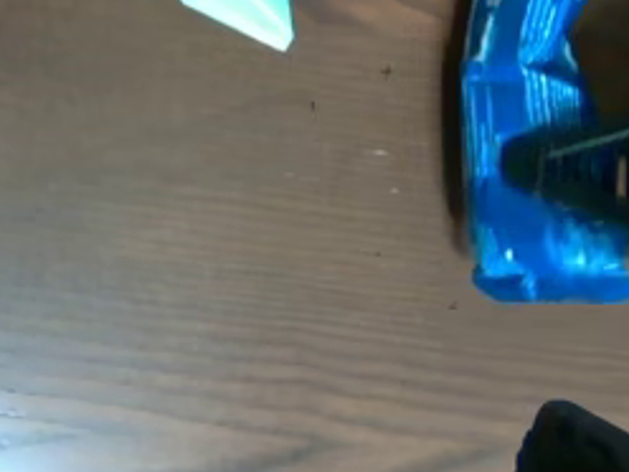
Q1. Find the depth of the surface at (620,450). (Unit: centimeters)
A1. 8.9

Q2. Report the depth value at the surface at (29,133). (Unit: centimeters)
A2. 30.9

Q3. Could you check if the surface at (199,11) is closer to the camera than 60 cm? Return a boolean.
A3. true

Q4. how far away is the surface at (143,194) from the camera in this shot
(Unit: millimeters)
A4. 331

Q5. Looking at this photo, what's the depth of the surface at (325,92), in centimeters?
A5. 36.2

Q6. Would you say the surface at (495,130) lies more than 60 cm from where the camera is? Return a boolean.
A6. false

